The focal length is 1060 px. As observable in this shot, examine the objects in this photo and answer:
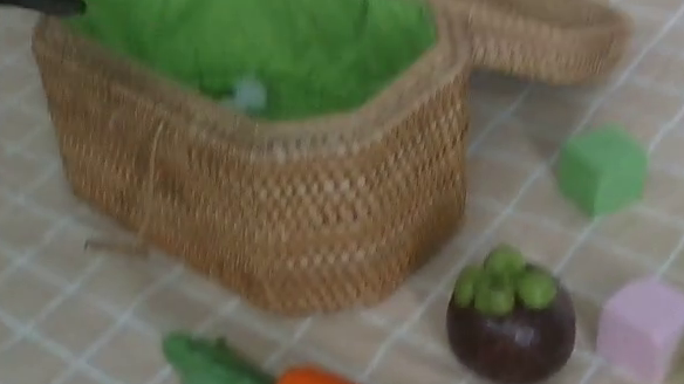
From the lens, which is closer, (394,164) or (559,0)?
(394,164)

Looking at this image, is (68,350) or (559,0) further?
(559,0)

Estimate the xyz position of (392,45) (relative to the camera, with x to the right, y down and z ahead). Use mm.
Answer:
(30, -89, 656)

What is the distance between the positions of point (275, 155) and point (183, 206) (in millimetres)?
107

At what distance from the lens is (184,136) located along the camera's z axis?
58.1cm

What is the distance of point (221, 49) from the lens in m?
0.71

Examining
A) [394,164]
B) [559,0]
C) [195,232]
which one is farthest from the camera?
[559,0]

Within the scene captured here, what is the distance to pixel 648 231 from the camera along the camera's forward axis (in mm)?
663

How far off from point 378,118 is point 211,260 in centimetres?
16.0

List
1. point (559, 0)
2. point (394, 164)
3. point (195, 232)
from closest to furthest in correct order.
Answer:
point (394, 164), point (195, 232), point (559, 0)

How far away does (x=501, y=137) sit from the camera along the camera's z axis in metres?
0.74

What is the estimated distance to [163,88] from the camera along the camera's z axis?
1.946 feet

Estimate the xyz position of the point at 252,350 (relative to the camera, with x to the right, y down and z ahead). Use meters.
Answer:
(-0.051, 0.092, 0.608)

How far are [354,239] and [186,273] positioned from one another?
0.13 m

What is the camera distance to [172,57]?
700 mm

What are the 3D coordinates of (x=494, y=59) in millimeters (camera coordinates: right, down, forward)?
(94, -82, 685)

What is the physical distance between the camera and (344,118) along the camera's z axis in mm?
541

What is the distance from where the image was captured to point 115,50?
622 millimetres

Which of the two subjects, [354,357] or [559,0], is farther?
[559,0]

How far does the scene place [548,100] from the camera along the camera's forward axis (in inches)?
30.37

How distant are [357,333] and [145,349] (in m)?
0.12

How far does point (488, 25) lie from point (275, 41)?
0.14 m

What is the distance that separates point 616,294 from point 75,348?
30.6 cm
